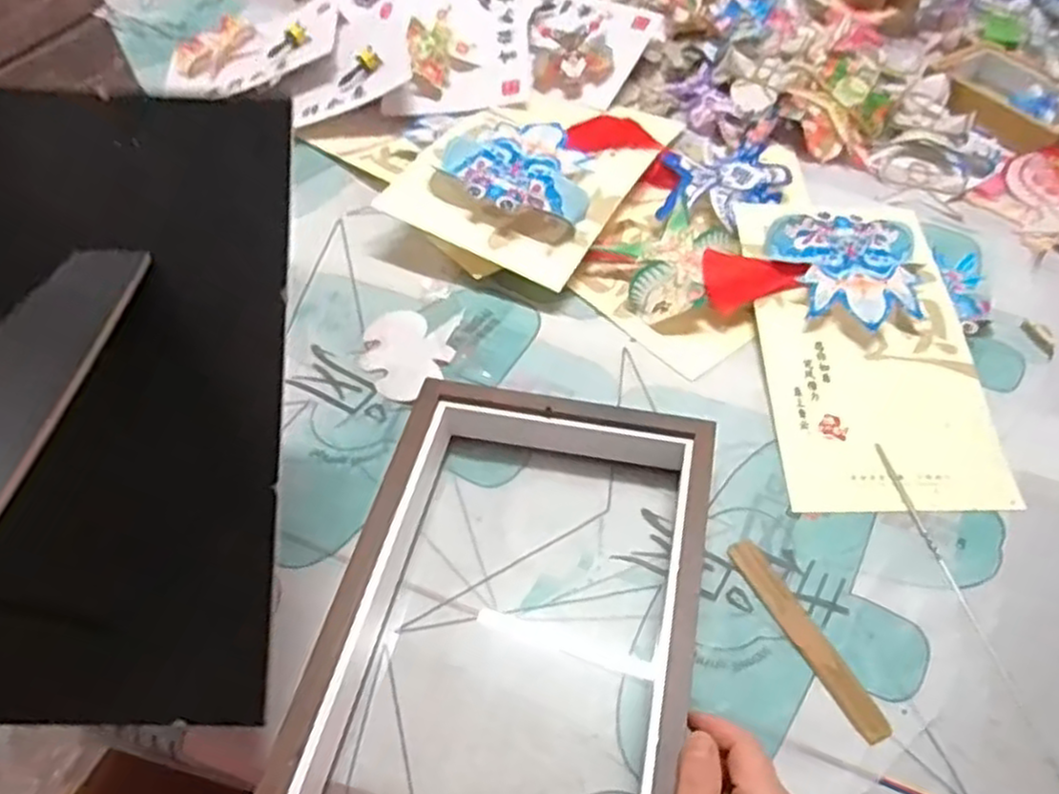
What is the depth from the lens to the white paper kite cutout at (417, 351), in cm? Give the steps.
Edges: (360, 356), (454, 356)
Real size parallel to the image plane ≈ 7.3 cm
Size in pixels = 454 - 360 = 94 px
Focal length ≈ 720 px
Distance = focal length · real size / size in pixels = 720 · 7.3 / 94 = 55.9 cm
